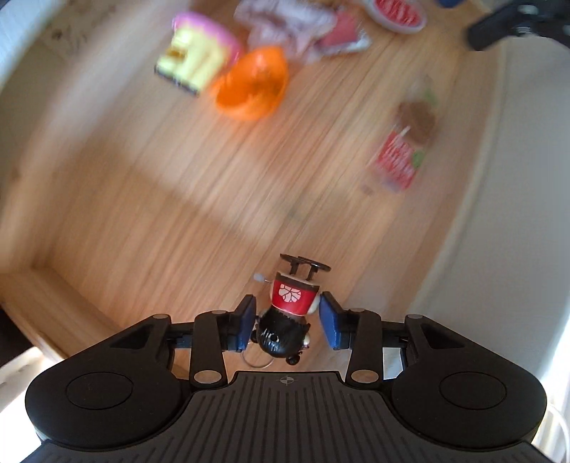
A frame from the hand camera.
Looking at this photo, what's the depth of the spot at (164, 110) in millimetres?
=> 156 millimetres.
In terms of depth, which comes first from the camera: the spot at (240, 323) or the spot at (93, 167)?
=> The spot at (240, 323).
Depth of the spot at (208, 268) from the viewer in millimetres?
=> 165 millimetres.
In the actual world, the spot at (176, 298) is how far from the spot at (164, 110) in millimetres?
=> 128 millimetres.
distance from camera to the spot at (268, 121) in millimetres?
=> 165 millimetres.
What distance separates the spot at (176, 298) from the camera in millimetres?
=> 163 millimetres.
Looking at this photo, what's the depth of the spot at (199, 128) in millimetres?
=> 161 millimetres.
